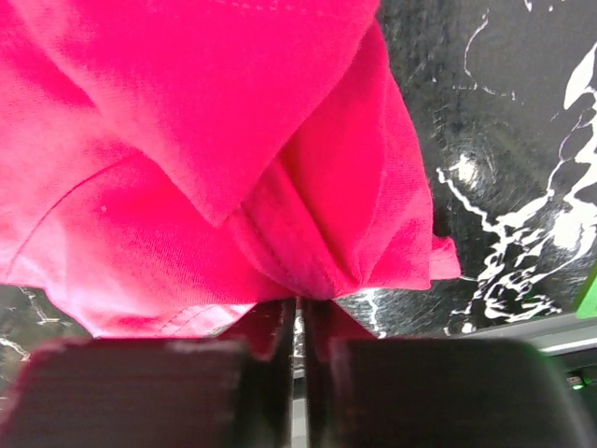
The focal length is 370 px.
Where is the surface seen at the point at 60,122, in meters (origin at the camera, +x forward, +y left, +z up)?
(0.100, 0.067, 0.029)

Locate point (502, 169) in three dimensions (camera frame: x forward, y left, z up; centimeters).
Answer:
(12.9, -7.1, 2.1)

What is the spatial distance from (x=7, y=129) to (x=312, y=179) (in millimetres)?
85

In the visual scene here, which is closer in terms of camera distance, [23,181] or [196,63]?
[196,63]

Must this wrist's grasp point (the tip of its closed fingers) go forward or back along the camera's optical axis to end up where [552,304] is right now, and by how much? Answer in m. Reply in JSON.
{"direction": "forward", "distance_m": 0.046}

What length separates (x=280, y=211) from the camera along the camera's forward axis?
10.4cm

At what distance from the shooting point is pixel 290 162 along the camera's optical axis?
0.339ft

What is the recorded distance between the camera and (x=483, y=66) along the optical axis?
0.103 m

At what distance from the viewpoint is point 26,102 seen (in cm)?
9.6

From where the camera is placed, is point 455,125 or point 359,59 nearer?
point 359,59

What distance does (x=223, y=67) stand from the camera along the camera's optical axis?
8.5 cm

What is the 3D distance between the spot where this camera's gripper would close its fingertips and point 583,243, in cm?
12.9

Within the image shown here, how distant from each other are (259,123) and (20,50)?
6.1 cm

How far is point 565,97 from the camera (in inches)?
4.42

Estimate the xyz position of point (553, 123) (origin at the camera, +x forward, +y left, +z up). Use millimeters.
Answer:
(118, -82, 34)

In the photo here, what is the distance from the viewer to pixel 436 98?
109mm

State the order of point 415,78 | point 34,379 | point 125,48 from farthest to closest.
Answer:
point 415,78
point 125,48
point 34,379

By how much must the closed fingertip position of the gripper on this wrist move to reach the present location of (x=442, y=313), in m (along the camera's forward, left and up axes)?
(0.042, -0.075, -0.025)

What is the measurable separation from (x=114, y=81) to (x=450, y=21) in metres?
0.086

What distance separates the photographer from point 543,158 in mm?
127

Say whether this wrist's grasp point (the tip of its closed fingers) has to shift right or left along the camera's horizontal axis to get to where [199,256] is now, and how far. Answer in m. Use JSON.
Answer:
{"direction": "left", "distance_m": 0.028}

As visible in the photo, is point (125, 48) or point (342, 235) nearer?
point (125, 48)

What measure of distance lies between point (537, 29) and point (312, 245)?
0.085 m

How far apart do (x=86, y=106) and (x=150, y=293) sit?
0.055 meters

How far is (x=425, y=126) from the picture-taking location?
0.115 metres

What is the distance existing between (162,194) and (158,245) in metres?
0.015

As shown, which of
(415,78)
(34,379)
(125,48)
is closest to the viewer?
(34,379)
